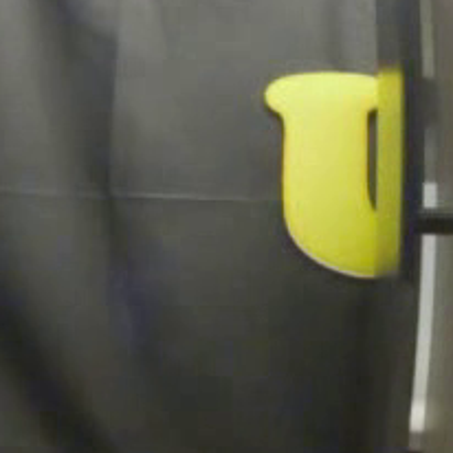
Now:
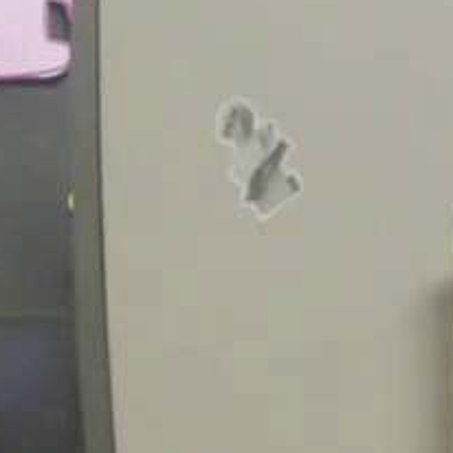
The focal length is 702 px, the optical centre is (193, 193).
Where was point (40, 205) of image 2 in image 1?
[240, 98]
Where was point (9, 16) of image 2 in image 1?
out of view
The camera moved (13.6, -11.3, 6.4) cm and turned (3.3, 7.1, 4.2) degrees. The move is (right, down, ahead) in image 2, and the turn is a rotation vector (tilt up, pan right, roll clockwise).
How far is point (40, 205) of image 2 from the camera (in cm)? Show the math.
In image 1: (240, 98)
Lens distortion: too large to triangulate
Depth ≈ 91.2 cm
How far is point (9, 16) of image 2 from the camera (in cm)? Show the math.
In image 1: out of view, so can't triangulate
Depth ≈ 100.0 cm
